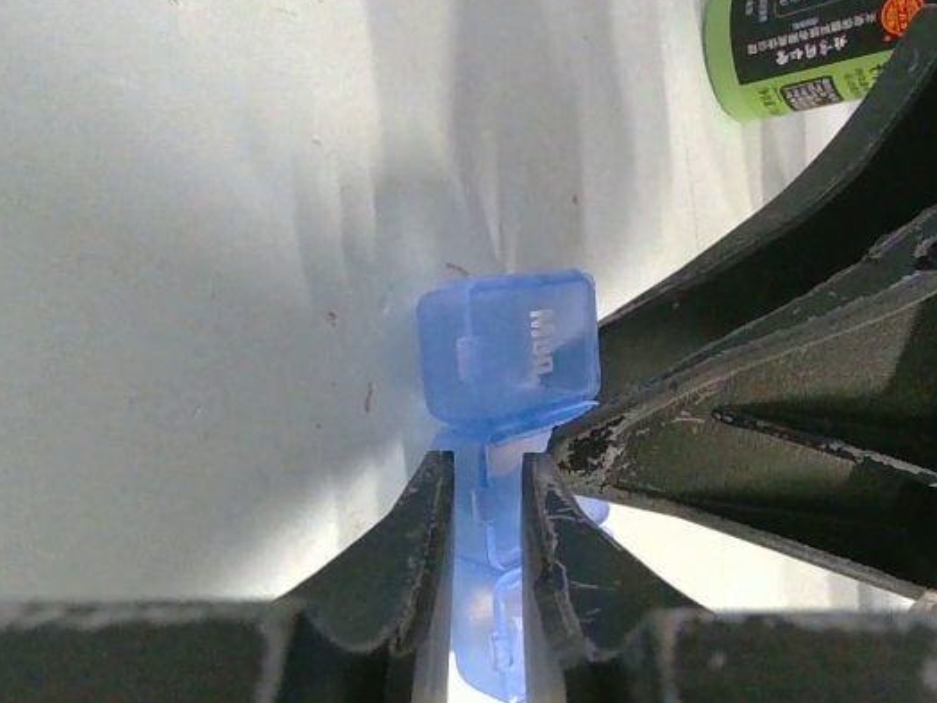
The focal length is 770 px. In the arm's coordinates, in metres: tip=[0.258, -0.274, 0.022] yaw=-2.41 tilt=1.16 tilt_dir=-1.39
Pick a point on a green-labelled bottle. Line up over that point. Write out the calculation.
Green-labelled bottle: pixel (846, 11)
Going straight down, the gripper lands at: (492, 476)
Offset right in the image ≈ 0.130 m
Offset up in the image ≈ 0.132 m
Image right, in the arm's axes = (cos(yaw), sin(yaw)) = (cos(-2.41), sin(-2.41)) = (-0.744, -0.668)
Image up, in the arm's axes = (-sin(yaw), cos(yaw)) = (0.668, -0.744)
Move = offset right * image right + offset up * image up = 0.130 * (-0.744, -0.668) + 0.132 * (0.668, -0.744) = (-0.009, -0.185) m
New position = tip + move = (0.258, -0.274) + (-0.009, -0.185) = (0.249, -0.459) m
Length of the move = sqrt((-0.009)^2 + (-0.185)^2) = 0.185 m
Lined up before moving (within 0.02 m)? 0.185 >= 0.02, so no
